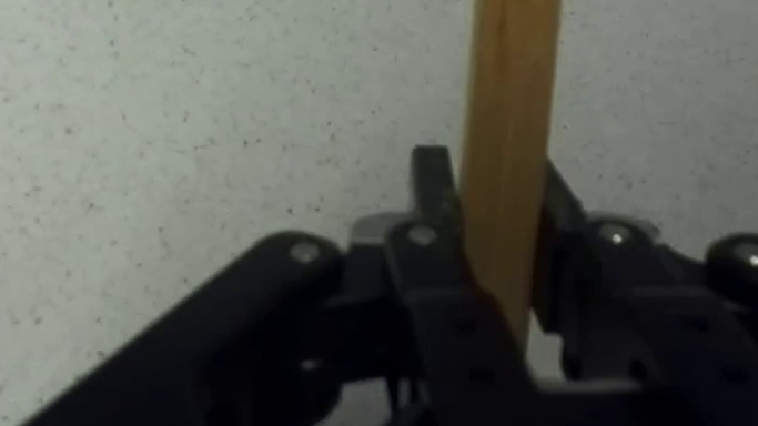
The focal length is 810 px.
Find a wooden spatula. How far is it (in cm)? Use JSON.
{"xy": [517, 17], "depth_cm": 13.0}
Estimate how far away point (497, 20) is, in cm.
13.1
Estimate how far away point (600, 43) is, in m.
0.371
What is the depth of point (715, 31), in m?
0.401
